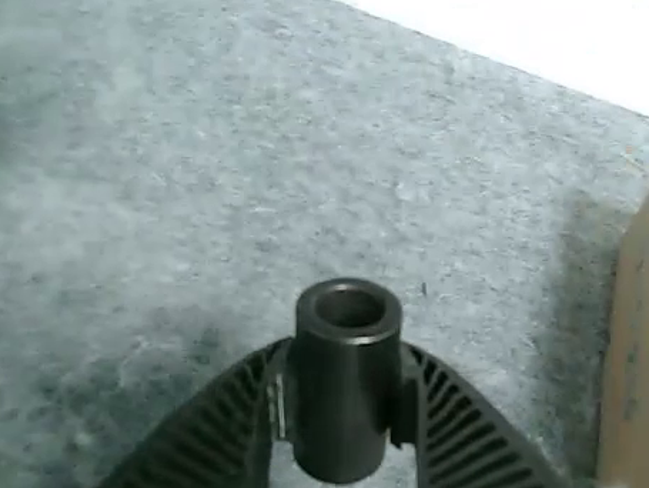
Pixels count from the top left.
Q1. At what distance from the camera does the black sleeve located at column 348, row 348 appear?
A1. 11.0 cm

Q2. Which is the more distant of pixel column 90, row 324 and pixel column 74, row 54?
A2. pixel column 74, row 54

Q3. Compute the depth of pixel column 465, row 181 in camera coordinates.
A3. 30.5 cm

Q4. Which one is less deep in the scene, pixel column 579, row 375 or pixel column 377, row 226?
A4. pixel column 579, row 375

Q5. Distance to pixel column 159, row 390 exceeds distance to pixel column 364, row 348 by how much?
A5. 9.1 cm

